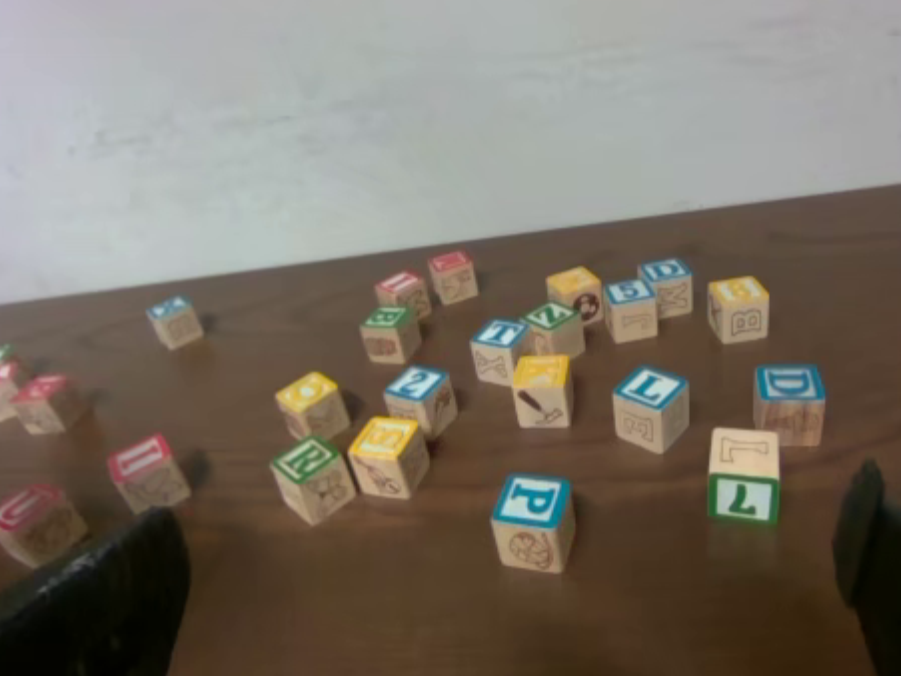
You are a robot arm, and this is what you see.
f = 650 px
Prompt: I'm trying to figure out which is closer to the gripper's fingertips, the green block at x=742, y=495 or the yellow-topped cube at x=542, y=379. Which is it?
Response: green block

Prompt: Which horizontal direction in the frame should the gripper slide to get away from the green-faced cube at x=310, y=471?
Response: right

